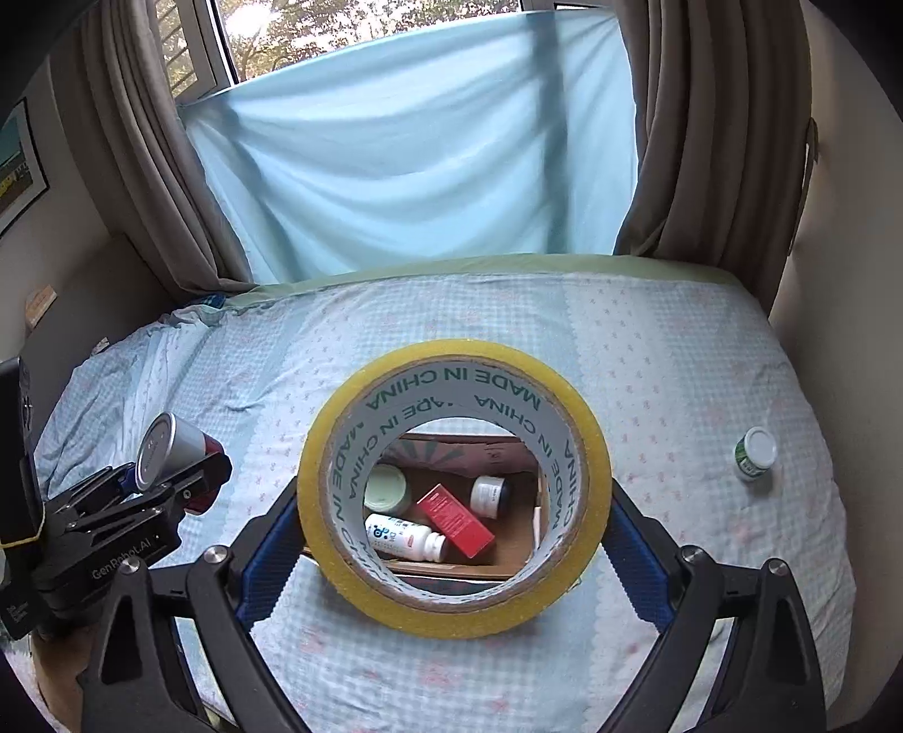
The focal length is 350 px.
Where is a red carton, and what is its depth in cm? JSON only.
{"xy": [455, 521], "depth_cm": 40.0}
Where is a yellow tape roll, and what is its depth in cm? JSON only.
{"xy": [339, 445], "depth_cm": 10.0}
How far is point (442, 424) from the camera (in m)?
0.530
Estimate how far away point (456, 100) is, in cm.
63.0
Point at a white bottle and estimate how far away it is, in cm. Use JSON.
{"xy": [404, 535], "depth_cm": 39.2}
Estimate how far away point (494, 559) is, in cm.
39.6
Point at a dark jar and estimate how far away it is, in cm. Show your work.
Position in the image: (489, 496)
Opposite edges: (486, 517), (493, 476)
Span in pixels = sqrt((493 - 486)**2 + (517 - 476)**2) = 42 px
Real span ~ 5.1 cm
Depth = focal length * real span / span in pixels = 350 * 5.1 / 42 = 42.5 cm
